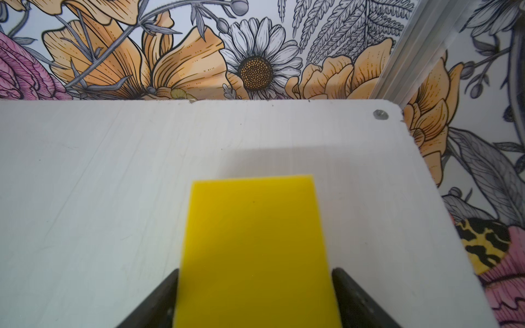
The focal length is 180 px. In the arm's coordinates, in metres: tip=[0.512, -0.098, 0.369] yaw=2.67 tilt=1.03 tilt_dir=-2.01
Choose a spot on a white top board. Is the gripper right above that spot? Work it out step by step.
White top board: at (101, 164)
Going straight down, the gripper lands at: (256, 280)
Error right in the image: about -0.128 m
Error up in the image: about 0.081 m
Image right, in the arm's axes = (cos(yaw), sin(yaw)) = (cos(2.67), sin(2.67)) = (-0.891, 0.454)
Image up, in the arm's axes = (-sin(yaw), cos(yaw)) = (-0.454, -0.891)
Move = error right * image right + error up * image up = -0.128 * (-0.891, 0.454) + 0.081 * (-0.454, -0.891) = (0.077, -0.130) m
Target = tip + move = (0.512, -0.098) + (0.077, -0.130) = (0.589, -0.228) m
Distance to move = sqrt(0.077^2 + (-0.130)^2) = 0.151 m
Lined up (within 0.02 m)? 0.151 >= 0.02, so no
